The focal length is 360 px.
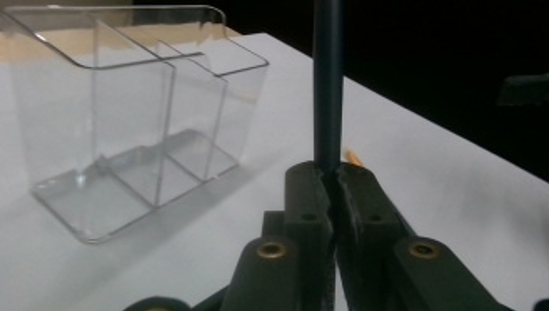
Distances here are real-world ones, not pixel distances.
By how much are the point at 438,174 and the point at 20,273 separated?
1.132 ft

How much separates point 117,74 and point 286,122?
22.7 centimetres

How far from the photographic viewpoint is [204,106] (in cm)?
20.4

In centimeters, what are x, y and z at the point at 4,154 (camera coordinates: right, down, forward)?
(-16.5, 0.0, 22.8)

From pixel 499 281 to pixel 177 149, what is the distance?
0.813 feet

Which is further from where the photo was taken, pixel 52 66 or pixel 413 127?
pixel 413 127

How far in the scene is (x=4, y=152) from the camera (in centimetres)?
22.9

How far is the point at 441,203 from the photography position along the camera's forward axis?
32.1 cm

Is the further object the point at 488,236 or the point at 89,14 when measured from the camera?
the point at 488,236

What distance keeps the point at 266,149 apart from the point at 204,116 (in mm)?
111

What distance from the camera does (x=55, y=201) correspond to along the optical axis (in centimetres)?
19.7

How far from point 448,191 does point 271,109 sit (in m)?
0.193

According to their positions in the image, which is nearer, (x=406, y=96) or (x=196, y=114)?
(x=196, y=114)

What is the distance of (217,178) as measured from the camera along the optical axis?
10.46 inches

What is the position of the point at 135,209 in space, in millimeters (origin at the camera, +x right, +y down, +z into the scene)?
(-78, 31, 206)

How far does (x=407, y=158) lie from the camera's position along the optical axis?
37.5 centimetres

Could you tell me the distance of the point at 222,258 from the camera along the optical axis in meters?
0.209

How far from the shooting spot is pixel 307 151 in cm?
33.1

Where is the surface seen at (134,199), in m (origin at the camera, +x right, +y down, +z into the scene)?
(-0.076, 0.024, 0.200)

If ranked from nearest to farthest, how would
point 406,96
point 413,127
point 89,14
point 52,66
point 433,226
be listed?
point 52,66 → point 89,14 → point 433,226 → point 413,127 → point 406,96

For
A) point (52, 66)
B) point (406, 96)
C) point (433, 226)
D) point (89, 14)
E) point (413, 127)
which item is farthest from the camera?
point (406, 96)

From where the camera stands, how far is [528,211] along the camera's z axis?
13.93 inches

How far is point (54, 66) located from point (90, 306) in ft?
0.350
